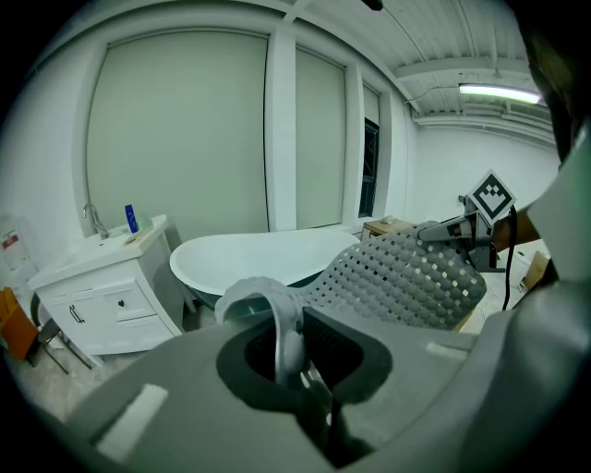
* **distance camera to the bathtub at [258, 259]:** 99.4 centimetres
